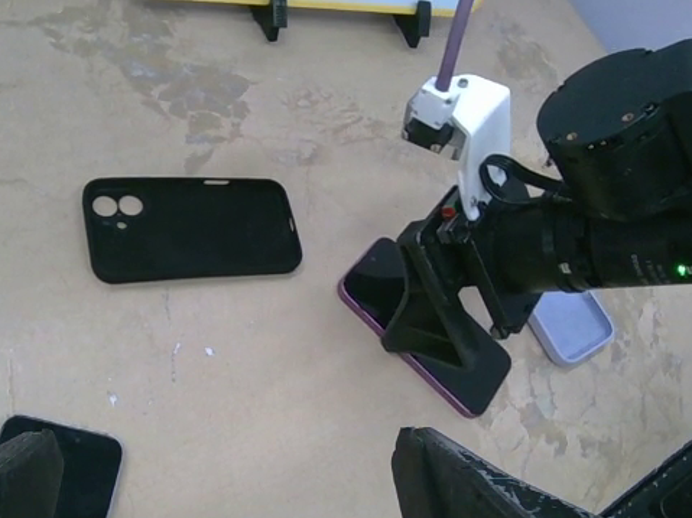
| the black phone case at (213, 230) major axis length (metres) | 0.150 |
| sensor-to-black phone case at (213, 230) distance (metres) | 0.442 |
